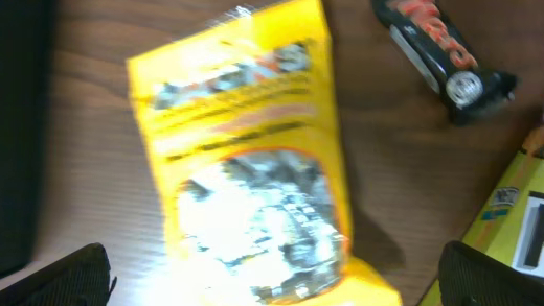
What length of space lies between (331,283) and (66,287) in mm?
115

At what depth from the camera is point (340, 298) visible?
163mm

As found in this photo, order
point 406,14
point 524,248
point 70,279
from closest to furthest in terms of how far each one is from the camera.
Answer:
point 70,279
point 524,248
point 406,14

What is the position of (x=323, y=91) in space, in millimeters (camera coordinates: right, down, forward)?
(26, -31, 172)

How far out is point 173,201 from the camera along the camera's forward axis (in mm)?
173

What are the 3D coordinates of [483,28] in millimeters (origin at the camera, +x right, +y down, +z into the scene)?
(113, -67, 180)

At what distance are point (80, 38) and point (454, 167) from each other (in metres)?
0.228

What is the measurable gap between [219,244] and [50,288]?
9.7 cm

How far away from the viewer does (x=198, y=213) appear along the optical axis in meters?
0.168

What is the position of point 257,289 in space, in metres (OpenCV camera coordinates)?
(-0.007, 0.066, 0.164)

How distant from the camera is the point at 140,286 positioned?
0.646 feet

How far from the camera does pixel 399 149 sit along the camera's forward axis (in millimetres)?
184

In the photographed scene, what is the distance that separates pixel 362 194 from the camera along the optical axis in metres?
0.185

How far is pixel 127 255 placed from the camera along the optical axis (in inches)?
7.79

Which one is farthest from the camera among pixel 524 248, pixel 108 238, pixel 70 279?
pixel 108 238

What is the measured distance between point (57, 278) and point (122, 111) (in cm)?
14.1

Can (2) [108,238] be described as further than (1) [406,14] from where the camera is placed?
Yes

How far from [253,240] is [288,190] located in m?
0.030

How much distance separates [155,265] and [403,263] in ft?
0.454

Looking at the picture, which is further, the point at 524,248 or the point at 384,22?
the point at 384,22

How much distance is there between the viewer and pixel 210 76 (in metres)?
0.174

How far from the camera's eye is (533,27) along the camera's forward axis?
0.177 metres
